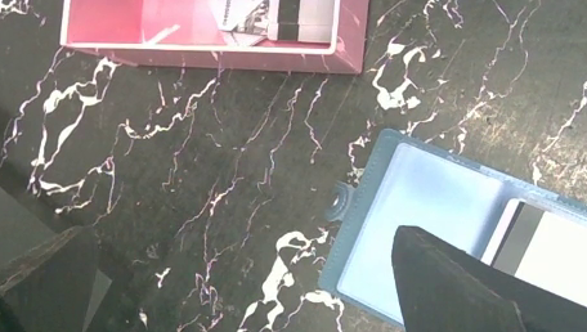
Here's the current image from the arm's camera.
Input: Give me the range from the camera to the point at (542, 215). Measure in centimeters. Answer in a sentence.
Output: The point at (542, 215) sits about 29.7 centimeters away.
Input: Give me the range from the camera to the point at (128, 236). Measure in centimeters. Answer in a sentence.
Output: The point at (128, 236) sits about 39.4 centimeters away.
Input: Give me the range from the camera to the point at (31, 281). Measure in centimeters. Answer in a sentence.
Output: The point at (31, 281) sits about 10.1 centimeters away.
